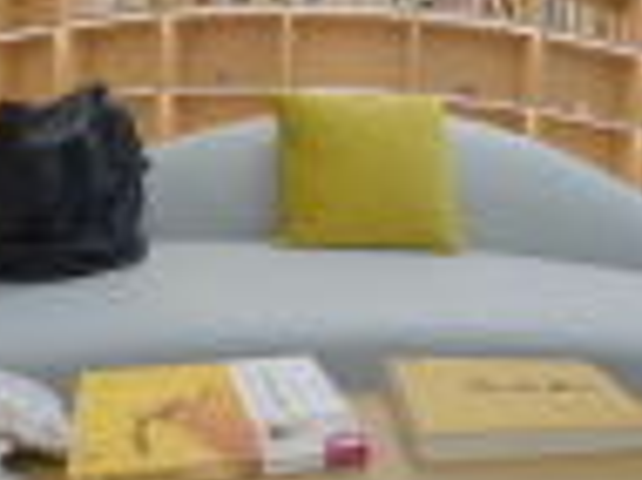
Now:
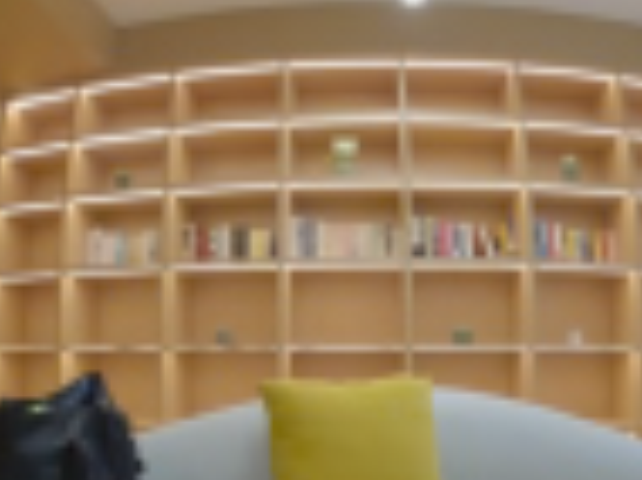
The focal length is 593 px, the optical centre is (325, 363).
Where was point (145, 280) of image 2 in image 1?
[142, 26]
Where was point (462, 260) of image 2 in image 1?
[473, 17]
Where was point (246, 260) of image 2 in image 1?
[248, 3]
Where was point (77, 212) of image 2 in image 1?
out of view
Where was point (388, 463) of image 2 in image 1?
[400, 177]
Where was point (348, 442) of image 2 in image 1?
[360, 153]
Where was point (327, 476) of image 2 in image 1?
[338, 186]
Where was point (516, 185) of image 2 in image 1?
out of view
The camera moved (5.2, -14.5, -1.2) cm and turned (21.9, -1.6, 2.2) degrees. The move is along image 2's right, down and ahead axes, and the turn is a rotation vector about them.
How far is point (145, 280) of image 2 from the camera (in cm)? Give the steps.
Match in image 1: (142, 26)
Lens distortion: too large to triangulate
Estimated depth ≈ 292.0 cm
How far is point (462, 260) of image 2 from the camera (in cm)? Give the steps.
Match in image 1: (473, 17)
Lens distortion: too large to triangulate
Estimated depth ≈ 270.8 cm
